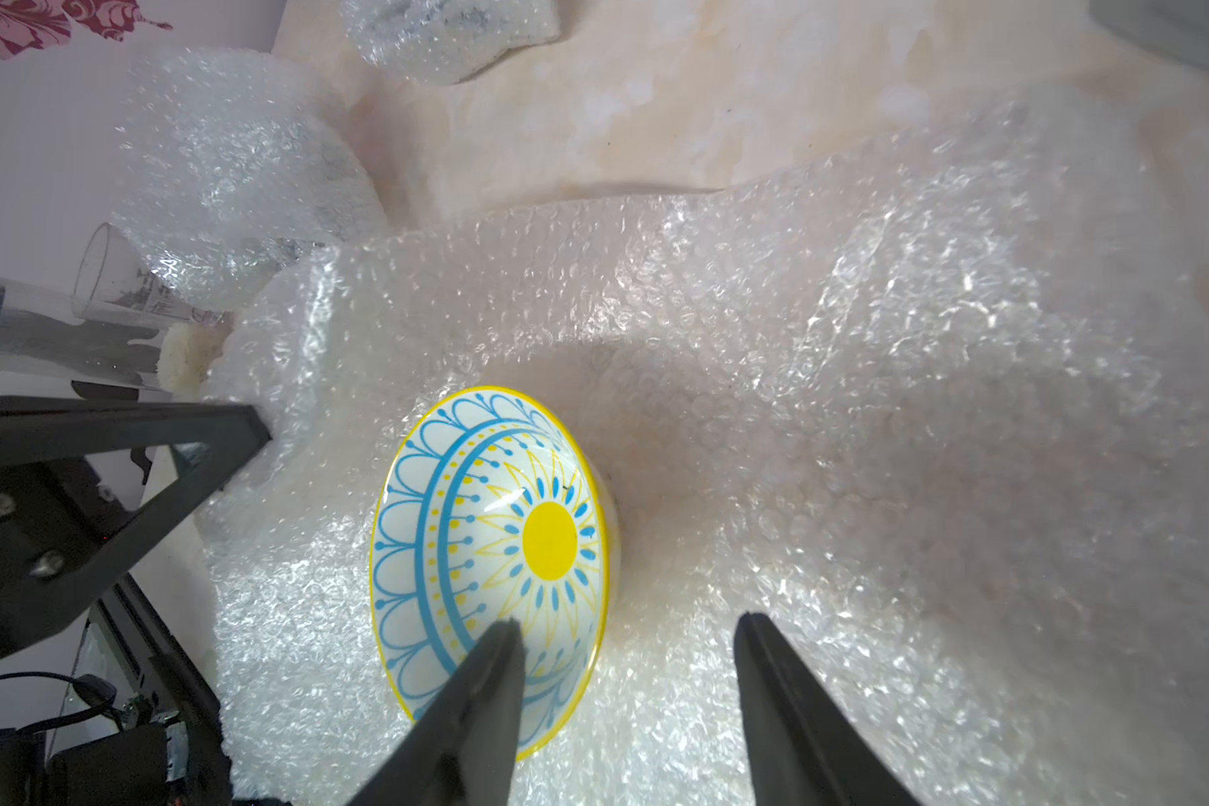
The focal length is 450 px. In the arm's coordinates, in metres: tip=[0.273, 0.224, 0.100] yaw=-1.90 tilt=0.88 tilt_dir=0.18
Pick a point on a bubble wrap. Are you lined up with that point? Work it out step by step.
Bubble wrap: pixel (244, 177)
Going straight down, the gripper lands at: (751, 595)
Offset right in the picture ~ -0.286 m
Offset up in the picture ~ 0.222 m
Picture right, in the arm's axes = (cos(yaw), sin(yaw)) = (cos(-1.90), sin(-1.90)) = (-0.323, -0.946)
Picture up, in the arm's axes = (-sin(yaw), cos(yaw)) = (0.946, -0.323)
Move = offset right * picture right + offset up * picture up = -0.286 * (-0.323, -0.946) + 0.222 * (0.946, -0.323) = (0.302, 0.199) m
Goal = tip + move = (0.273, 0.224) + (0.302, 0.199) = (0.575, 0.423) m
Distance to move = sqrt(0.302**2 + 0.199**2) = 0.362 m
Lined up (within 0.02 m)? 0.362 >= 0.02, so no
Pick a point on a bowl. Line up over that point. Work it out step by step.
Bowl: pixel (494, 532)
Going straight down, the gripper lands at: (751, 595)
Offset right in the picture ~ -0.111 m
Offset up in the picture ~ 0.020 m
Picture right, in the arm's axes = (cos(yaw), sin(yaw)) = (cos(-1.90), sin(-1.90)) = (-0.323, -0.946)
Picture up, in the arm's axes = (-sin(yaw), cos(yaw)) = (0.946, -0.323)
Move = offset right * picture right + offset up * picture up = -0.111 * (-0.323, -0.946) + 0.020 * (0.946, -0.323) = (0.055, 0.099) m
Goal = tip + move = (0.273, 0.224) + (0.055, 0.099) = (0.328, 0.323) m
Distance to move = sqrt(0.055**2 + 0.099**2) = 0.113 m
Lined up before moving (within 0.02 m)? 0.113 >= 0.02, so no
